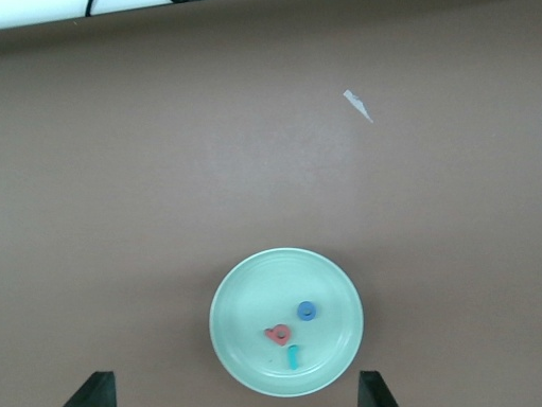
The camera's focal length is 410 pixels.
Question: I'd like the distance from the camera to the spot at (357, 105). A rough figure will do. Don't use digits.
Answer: fifty-five centimetres

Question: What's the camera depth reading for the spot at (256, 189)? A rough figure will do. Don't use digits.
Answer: fifty-five centimetres

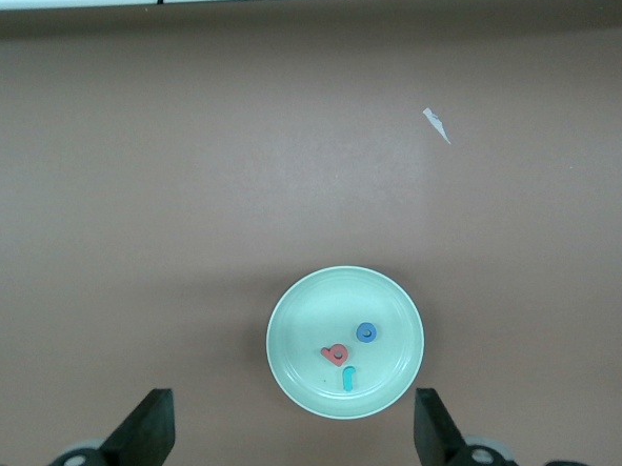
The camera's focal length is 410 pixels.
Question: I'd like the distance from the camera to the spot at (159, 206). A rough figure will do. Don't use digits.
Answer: fifty-three centimetres

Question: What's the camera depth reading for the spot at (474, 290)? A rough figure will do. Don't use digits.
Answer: fifty-three centimetres

